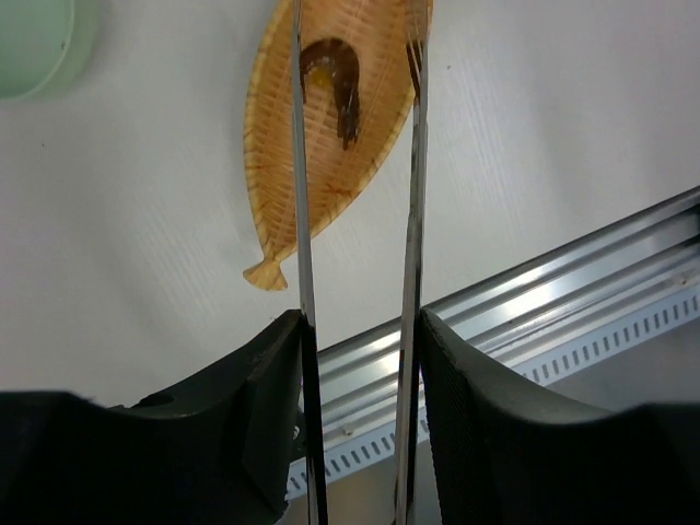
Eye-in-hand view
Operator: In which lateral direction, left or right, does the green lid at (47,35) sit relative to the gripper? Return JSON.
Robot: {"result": "left"}
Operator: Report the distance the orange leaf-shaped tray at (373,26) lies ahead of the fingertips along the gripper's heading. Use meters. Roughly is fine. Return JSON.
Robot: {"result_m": 0.24}
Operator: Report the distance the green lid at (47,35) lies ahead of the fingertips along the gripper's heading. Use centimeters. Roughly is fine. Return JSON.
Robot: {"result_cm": 21}
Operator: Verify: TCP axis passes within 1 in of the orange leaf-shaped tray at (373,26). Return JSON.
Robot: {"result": true}
